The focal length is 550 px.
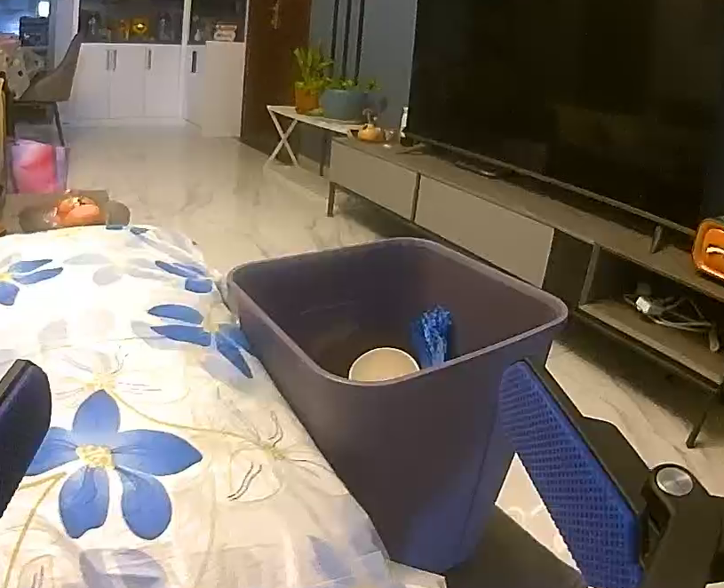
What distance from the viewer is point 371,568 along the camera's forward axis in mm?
280

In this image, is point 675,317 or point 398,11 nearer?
point 675,317

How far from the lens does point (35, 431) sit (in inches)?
3.64

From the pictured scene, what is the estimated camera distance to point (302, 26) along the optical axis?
355.1 centimetres

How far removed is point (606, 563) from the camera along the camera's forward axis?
75 mm

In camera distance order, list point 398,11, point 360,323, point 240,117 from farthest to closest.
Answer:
point 240,117 → point 398,11 → point 360,323

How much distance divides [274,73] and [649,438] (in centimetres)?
373.9

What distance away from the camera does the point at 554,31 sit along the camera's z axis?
5.439 feet

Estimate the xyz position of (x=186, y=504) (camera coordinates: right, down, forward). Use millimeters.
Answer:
(-85, 110, 258)

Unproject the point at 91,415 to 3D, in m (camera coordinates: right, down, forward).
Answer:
(-0.155, 0.076, 0.289)

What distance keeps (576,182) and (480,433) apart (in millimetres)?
1533

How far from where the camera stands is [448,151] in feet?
7.824

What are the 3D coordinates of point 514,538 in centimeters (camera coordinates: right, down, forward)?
(17.3, 26.8, 54.3)

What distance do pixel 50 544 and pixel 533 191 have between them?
192.1 centimetres

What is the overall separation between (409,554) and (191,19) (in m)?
5.072

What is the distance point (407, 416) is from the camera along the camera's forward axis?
0.348m

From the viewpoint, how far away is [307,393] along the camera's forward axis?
1.183 feet

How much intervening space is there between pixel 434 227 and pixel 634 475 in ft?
6.454

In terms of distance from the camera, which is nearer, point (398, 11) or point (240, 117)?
point (398, 11)

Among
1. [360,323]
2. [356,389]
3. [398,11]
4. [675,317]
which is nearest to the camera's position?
[356,389]

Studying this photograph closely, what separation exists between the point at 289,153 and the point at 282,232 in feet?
4.309

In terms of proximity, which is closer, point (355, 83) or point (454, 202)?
point (454, 202)

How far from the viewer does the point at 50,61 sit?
406.6 centimetres
